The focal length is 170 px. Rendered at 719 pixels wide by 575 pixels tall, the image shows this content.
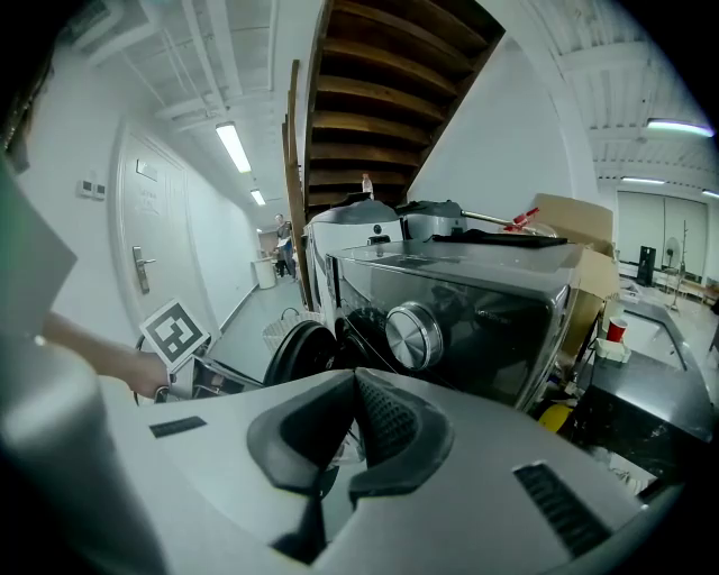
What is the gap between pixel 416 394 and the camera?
0.236 ft

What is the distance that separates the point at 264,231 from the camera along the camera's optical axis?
407.4cm

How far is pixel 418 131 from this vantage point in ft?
4.11

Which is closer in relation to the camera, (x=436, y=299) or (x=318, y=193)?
(x=436, y=299)

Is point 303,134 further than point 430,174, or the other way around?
point 430,174

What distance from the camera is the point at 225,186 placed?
254.4cm

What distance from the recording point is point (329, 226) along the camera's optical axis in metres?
0.85

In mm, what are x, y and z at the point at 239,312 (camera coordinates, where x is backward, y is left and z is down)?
(-2469, 1943, 462)

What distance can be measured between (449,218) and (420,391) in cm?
136.6

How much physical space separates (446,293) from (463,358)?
2.12 inches

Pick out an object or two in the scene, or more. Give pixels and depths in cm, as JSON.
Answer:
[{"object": "silver knob", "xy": [410, 334], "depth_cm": 14.4}]

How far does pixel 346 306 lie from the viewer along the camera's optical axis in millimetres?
370

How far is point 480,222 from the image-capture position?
46.11 inches

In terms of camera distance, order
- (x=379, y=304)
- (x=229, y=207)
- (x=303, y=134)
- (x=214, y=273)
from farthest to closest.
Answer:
(x=229, y=207), (x=214, y=273), (x=303, y=134), (x=379, y=304)

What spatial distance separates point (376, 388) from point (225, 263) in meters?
3.16

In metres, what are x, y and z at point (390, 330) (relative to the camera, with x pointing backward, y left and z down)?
(-0.173, -0.035, 0.048)

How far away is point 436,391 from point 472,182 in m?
1.74

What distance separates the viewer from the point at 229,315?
2155 millimetres
